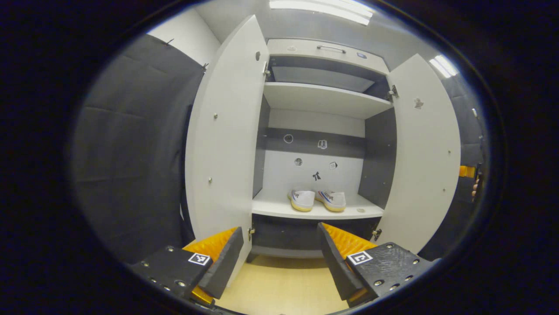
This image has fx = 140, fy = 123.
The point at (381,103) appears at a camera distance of forty centimetres.
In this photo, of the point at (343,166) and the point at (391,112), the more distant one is the point at (343,166).
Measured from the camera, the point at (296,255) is forty-eight centimetres away.
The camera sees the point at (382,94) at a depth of forty-five centimetres.
